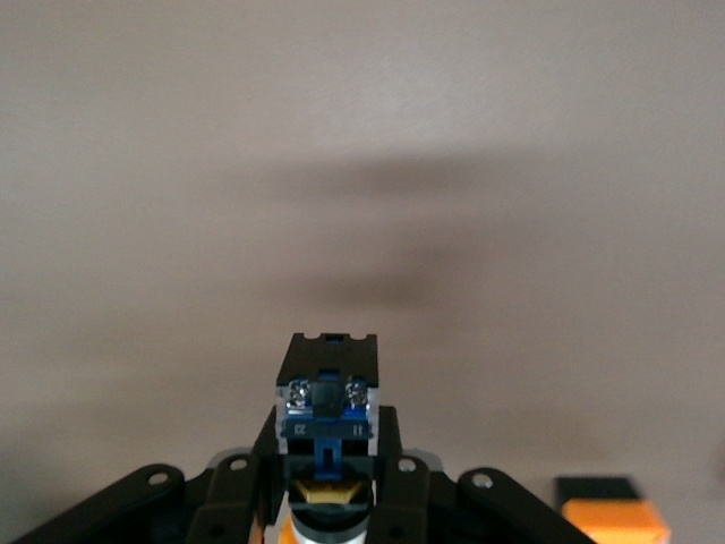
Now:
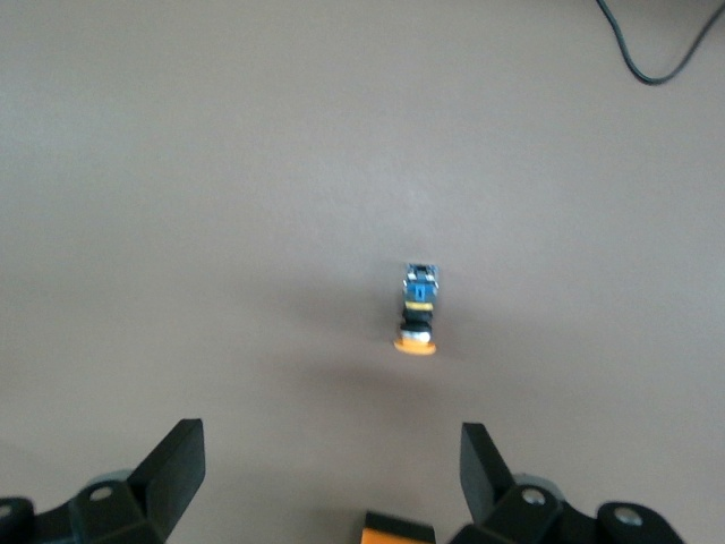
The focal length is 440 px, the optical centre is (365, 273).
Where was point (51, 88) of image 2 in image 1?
[86, 139]
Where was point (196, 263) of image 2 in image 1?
[314, 284]
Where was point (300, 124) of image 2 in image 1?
[388, 90]
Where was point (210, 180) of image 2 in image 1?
[300, 190]
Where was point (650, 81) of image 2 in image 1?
out of view
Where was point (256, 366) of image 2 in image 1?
[410, 370]
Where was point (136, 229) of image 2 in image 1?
[237, 267]
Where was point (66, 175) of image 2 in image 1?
[140, 230]
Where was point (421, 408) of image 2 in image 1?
[601, 366]
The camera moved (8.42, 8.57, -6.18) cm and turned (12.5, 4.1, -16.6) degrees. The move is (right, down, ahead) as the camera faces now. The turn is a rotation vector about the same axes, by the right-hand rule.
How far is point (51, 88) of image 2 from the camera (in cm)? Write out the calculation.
Match in image 1: (86, 139)
Lens distortion: small
With the camera's turn undone = (86, 139) rotated by (-12.5, -4.1, 16.6) degrees = (95, 158)
Parallax in y = 158 − 88 = 70 px
Pixels from centre = 158 − 273 = -115 px
Depth = (focal length × move down − pixels from centre × move ahead) / parallax = (440 × 8.57 − (-115) × (-6.18)) / 70 = (3770.8 − 710.7) / 70 = 3060.1 / 70 = 43.7 cm
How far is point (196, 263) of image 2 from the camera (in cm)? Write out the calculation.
Match in image 1: (314, 284)
Lens distortion: small
With the camera's turn undone = (314, 284) rotated by (-12.5, -4.1, 16.6) degrees = (265, 361)
Parallax in y = 361 − 263 = 98 px
Pixels from centre = 361 − 273 = 88 px
Depth = (focal length × move down − pixels from centre × move ahead) / parallax = (440 × 8.57 − 88 × (-6.18)) / 98 = (3770.8 − (-543.84)) / 98 = 4314.64 / 98 = 44.0 cm
